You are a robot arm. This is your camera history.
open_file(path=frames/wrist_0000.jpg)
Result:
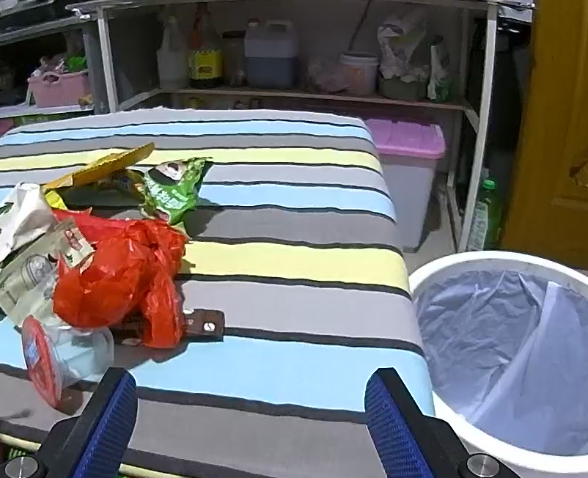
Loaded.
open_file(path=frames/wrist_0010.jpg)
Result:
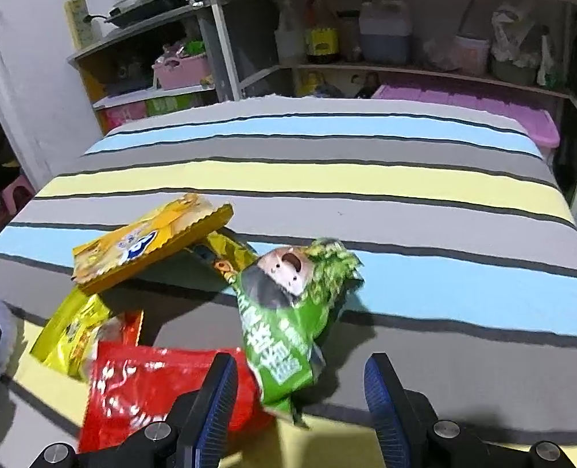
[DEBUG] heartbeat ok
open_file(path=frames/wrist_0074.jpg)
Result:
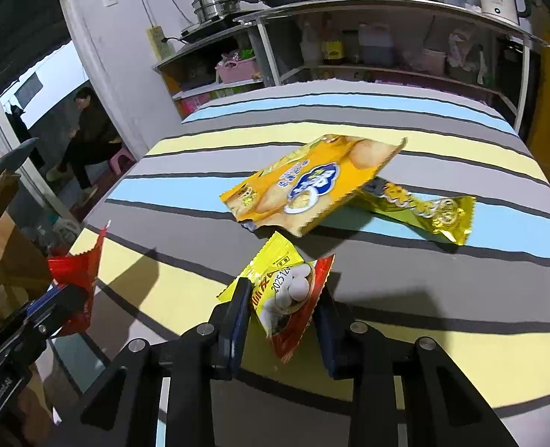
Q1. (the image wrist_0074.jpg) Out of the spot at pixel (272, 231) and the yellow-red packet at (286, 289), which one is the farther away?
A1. The spot at pixel (272, 231).

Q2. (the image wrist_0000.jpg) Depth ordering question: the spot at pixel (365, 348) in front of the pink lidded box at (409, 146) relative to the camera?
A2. Yes.

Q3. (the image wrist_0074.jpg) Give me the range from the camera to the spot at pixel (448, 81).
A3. Roughly 65.5 centimetres.

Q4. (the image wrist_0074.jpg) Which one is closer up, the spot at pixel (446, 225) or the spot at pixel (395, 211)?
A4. The spot at pixel (446, 225).

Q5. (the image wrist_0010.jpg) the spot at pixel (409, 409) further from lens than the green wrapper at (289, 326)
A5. No.

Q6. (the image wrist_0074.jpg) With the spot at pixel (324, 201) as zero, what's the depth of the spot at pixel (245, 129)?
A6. Roughly 17.1 centimetres.

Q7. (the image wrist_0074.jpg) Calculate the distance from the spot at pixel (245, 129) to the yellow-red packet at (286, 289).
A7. Roughly 24.4 centimetres.

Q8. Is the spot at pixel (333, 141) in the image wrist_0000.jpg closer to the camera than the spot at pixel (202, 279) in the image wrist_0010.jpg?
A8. No.

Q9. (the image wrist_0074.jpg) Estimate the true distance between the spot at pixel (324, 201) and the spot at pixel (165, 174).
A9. Roughly 23.4 centimetres.

